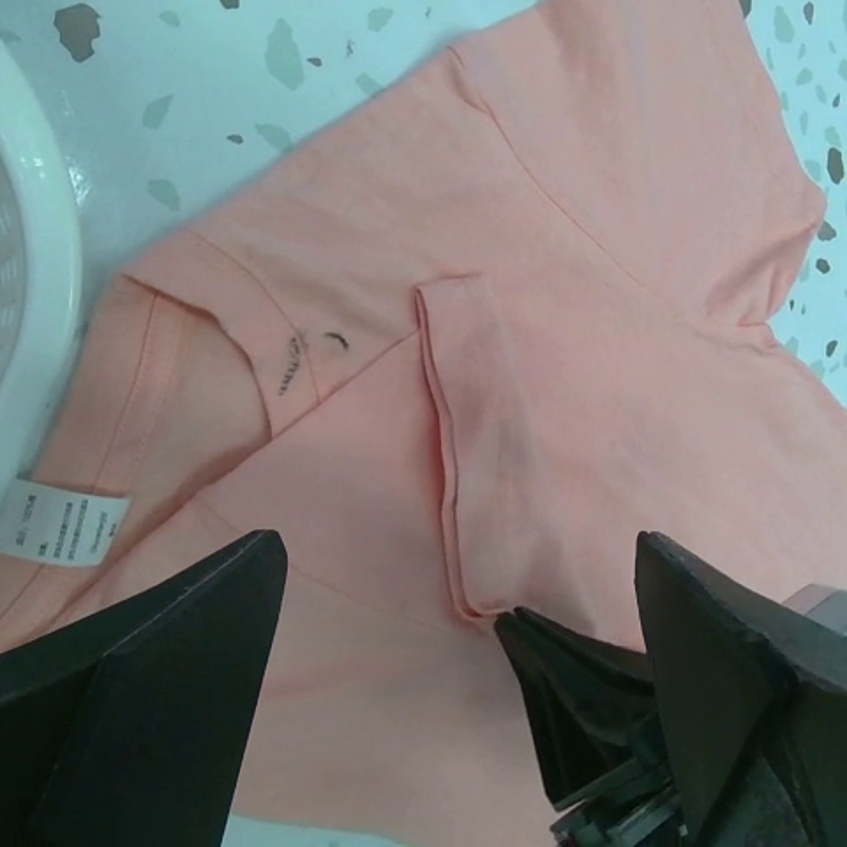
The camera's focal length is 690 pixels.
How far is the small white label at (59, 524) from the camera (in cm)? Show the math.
True size ≈ 2.4 cm
Opposite edges: (53, 564), (65, 491)
Size in the image = √((65 − 53)² + (564 − 491)²) = 74 px
Distance = focal length × true size ÷ size in the image = 690 × 2.4 ÷ 74 = 22.4 cm
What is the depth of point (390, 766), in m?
0.311
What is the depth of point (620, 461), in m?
0.352
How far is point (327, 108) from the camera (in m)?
0.252
